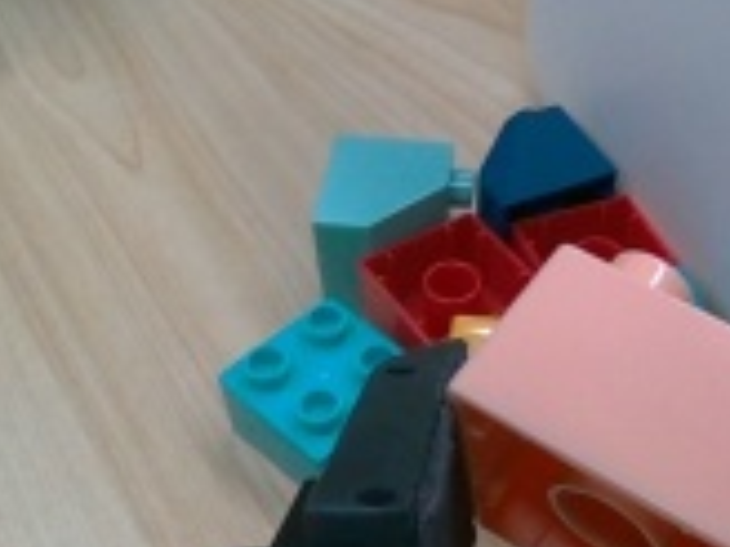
The vector from the surface at (2, 375) to the surface at (100, 420) has a length of 2.7 cm.
The surface at (460, 277) lies at roughly 22.2 cm from the camera.
Measured from the camera, the surface at (2, 375) is 23.7 cm away.
The surface at (100, 420) appears at a camera distance of 22.7 cm.
The range from the camera to the surface at (15, 464) is 22.0 cm.
The depth of the surface at (91, 291) is 25.4 cm.
In this image, the depth of the surface at (549, 175) is roughly 22.9 cm.
